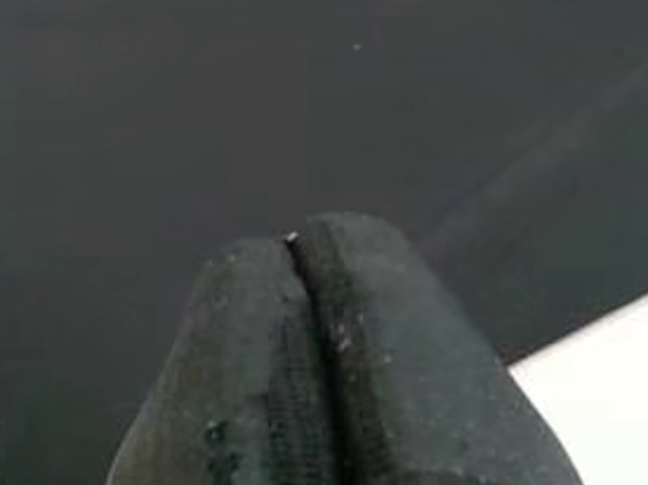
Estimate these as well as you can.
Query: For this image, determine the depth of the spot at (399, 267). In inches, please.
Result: It's roughly 3.3 inches from the lens.
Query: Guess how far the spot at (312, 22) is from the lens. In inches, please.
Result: Estimated at 12.7 inches.
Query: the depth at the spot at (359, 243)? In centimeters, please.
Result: I'd say 8.6 centimeters.
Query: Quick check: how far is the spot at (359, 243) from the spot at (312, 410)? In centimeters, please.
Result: Close to 2.0 centimeters.
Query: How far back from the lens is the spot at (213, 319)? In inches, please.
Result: It's roughly 3.1 inches from the lens.
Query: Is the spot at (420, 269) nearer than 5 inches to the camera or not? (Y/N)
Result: Y
